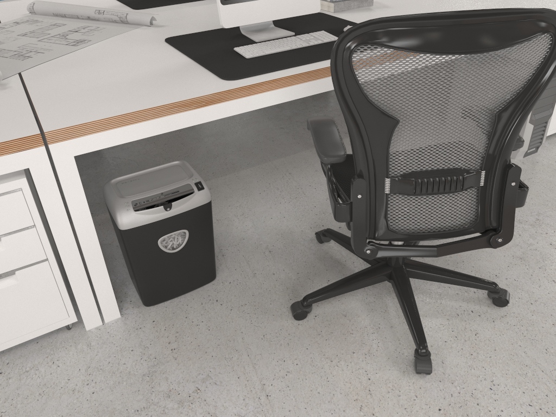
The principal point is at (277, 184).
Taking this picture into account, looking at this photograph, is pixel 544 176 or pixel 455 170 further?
pixel 544 176

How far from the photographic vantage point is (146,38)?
2195mm

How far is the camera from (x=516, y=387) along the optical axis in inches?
58.0

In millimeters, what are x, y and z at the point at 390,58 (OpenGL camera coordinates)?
(267, 296, -1138)

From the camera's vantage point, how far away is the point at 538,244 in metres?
2.05

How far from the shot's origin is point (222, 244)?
213 cm

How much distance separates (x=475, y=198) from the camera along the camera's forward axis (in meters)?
1.49

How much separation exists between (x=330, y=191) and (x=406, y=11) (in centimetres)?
149

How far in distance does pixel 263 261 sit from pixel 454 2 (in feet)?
5.73

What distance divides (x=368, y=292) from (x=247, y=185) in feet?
3.13

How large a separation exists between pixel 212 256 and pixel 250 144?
4.01 feet

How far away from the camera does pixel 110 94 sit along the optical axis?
62.6 inches

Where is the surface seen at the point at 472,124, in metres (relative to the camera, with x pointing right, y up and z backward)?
(0.51, 0.16, -1.27)

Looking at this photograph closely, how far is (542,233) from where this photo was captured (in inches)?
83.1

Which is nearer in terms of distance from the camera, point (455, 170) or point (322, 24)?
point (455, 170)

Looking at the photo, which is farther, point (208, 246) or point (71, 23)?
point (71, 23)

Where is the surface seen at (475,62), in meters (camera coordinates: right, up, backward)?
(0.47, 0.29, -1.15)

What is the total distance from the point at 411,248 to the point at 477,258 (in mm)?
765

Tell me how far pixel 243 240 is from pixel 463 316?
949 millimetres

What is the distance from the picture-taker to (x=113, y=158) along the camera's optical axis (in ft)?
9.36

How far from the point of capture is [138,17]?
7.81 feet

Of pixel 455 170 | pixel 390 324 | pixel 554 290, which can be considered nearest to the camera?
pixel 455 170

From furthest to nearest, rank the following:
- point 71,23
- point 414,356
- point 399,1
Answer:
1. point 399,1
2. point 71,23
3. point 414,356
